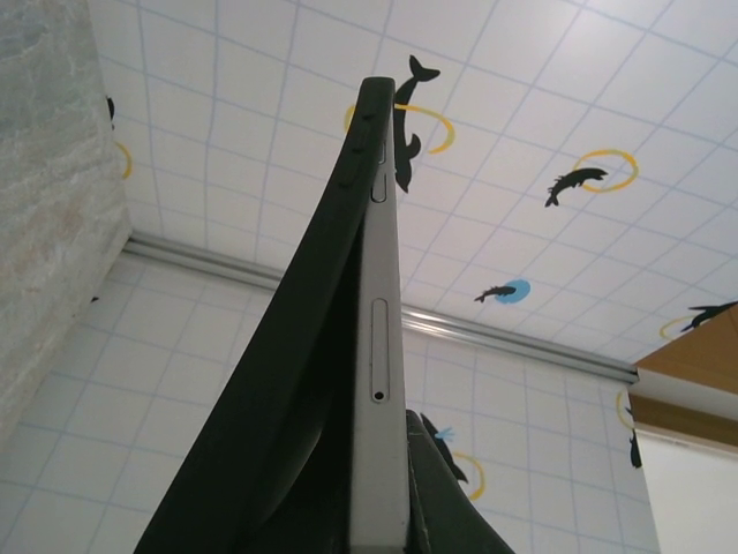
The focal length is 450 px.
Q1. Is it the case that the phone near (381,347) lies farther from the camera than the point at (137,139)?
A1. No.

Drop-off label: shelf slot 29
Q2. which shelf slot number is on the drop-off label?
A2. The drop-off label says shelf slot 29.

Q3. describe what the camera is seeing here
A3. A low, upward view of a grey phone-like device seen edge-on with dark pieces around it, in front of white gridded surfaces decorated with dolphins and yellow rings.

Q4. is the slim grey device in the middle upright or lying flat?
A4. Upright, edge-on to the camera.

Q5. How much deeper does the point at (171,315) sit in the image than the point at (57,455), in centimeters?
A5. 14.4 cm.

